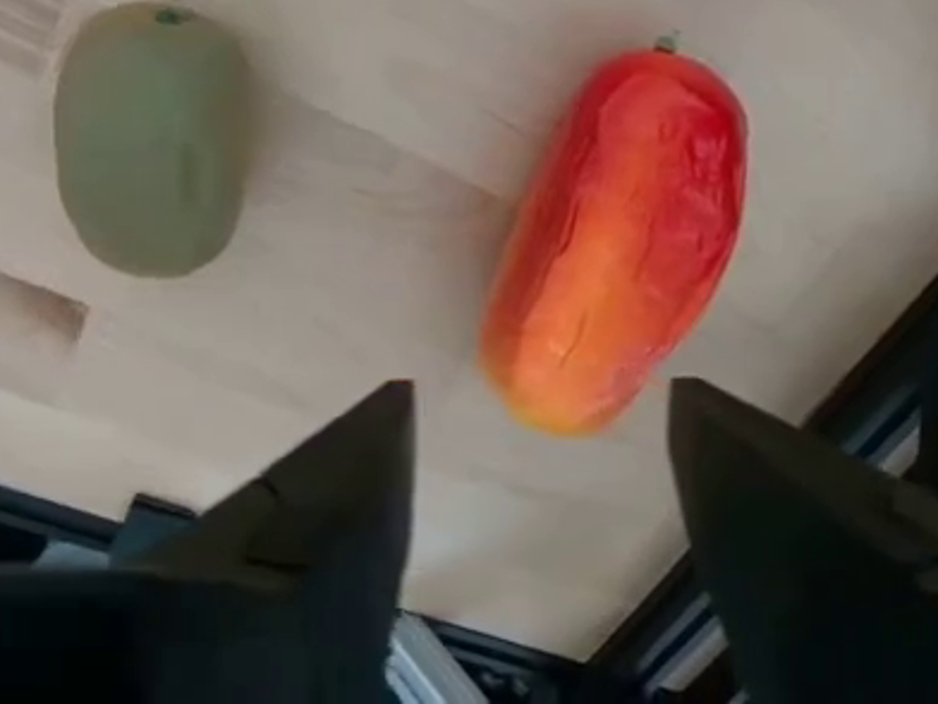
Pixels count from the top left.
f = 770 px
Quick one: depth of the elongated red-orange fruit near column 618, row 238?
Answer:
193 millimetres
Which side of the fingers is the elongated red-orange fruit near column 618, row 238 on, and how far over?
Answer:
28 millimetres to the right
